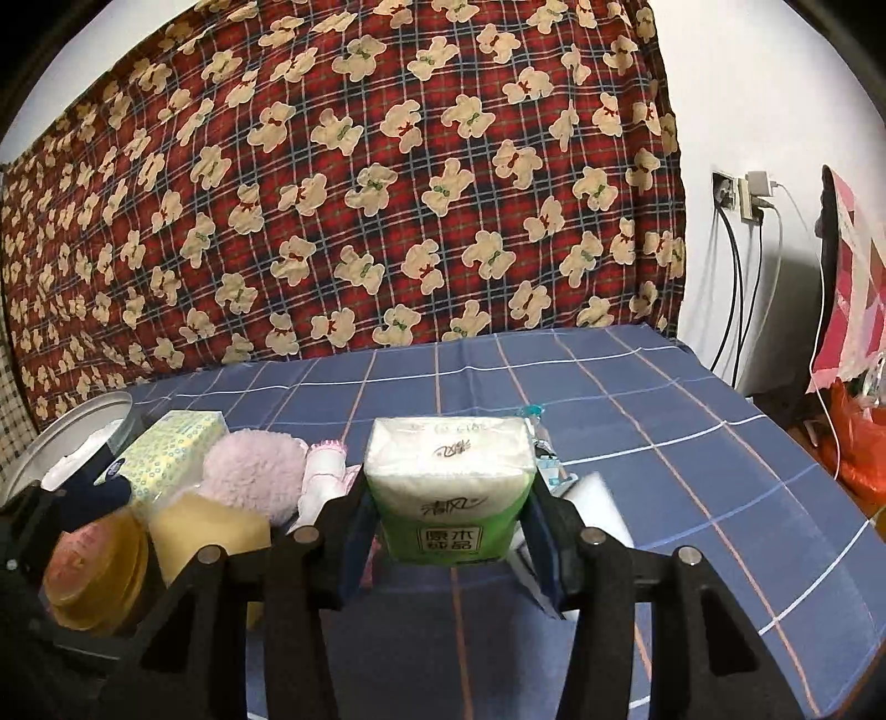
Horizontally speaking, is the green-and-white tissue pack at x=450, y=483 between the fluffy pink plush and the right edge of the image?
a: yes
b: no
a: yes

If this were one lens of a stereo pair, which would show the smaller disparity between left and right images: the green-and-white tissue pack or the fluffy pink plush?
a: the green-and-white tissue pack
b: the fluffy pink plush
b: the fluffy pink plush

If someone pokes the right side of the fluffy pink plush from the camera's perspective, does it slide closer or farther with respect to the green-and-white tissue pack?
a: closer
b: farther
b: farther

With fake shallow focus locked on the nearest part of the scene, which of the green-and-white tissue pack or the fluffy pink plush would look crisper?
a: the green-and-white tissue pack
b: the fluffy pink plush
a: the green-and-white tissue pack

